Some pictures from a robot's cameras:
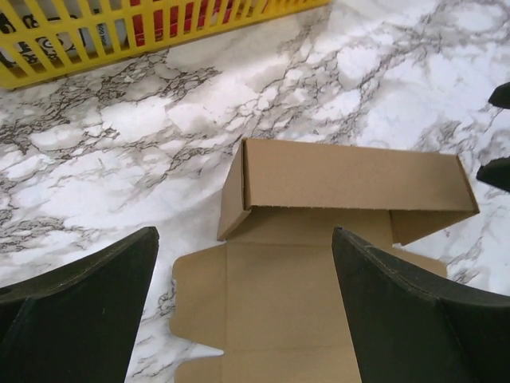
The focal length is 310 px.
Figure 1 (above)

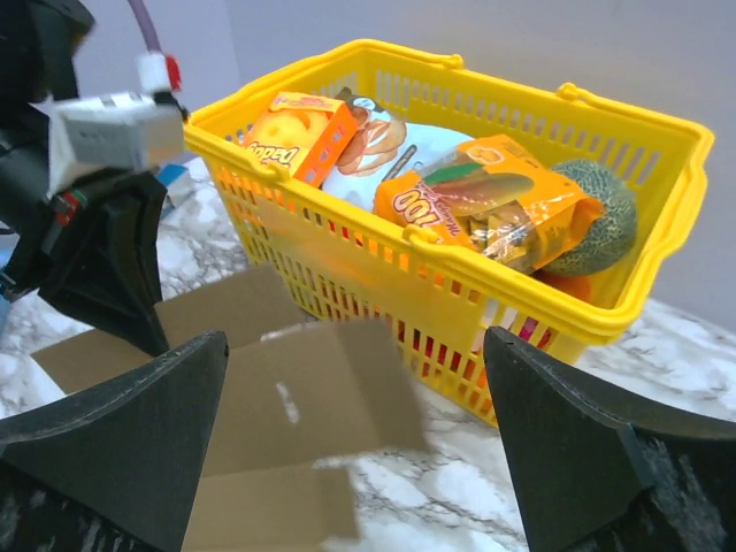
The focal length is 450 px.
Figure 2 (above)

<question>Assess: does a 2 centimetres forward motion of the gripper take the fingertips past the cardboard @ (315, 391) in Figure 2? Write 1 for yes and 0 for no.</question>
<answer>0</answer>
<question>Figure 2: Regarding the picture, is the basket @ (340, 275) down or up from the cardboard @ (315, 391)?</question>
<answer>up</answer>
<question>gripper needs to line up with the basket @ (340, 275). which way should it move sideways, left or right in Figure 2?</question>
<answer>left</answer>
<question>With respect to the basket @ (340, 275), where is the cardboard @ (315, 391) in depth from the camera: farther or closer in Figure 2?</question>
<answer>closer</answer>
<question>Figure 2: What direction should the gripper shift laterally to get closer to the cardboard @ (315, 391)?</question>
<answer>left</answer>
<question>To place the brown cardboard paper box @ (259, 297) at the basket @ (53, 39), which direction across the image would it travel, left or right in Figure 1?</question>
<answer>left</answer>
